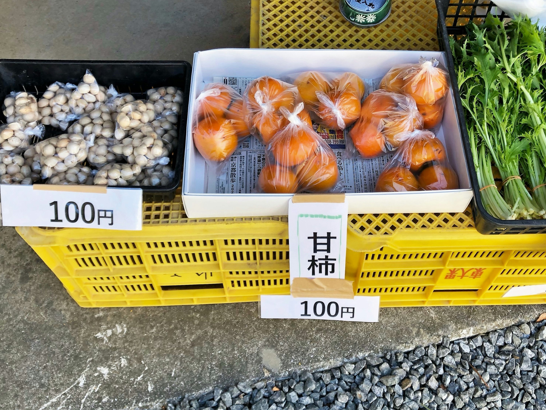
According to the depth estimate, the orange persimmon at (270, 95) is 0.895 m from the camera.
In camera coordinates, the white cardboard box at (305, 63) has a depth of 0.948 m.
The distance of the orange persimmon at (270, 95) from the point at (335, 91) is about 0.090 m.
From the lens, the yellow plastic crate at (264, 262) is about 0.919 m away.
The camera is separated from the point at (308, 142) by 0.849 m.
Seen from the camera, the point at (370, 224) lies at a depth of 0.839 m.
